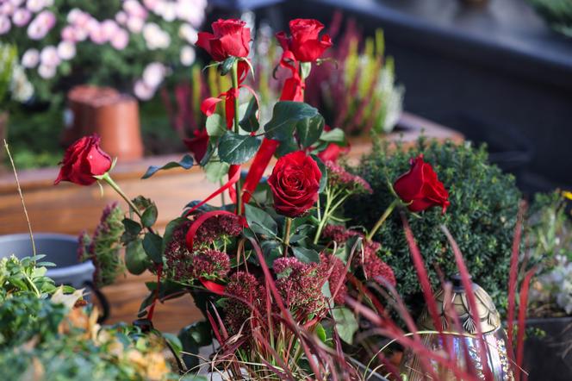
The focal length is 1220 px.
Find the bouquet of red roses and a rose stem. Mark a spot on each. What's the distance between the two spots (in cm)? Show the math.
Bouquet of red roses: at (266, 222), depth ≈ 130.3 cm
Rose stem: at (237, 131), depth ≈ 129.4 cm
Gap across the image ≈ 10.2 cm
Depth gap = 130.3 − 129.4 = 0.9 cm
Distance = √(gap across the image² + depth gap²) = √(10.2² + 0.9²) = 10.2 cm
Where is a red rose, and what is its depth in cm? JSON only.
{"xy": [295, 184], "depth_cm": 122.7}
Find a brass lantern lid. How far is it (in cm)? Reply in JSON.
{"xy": [463, 310], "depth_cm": 129.2}
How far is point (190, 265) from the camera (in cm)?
125.1
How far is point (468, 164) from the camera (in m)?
1.49
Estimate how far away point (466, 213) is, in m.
1.44
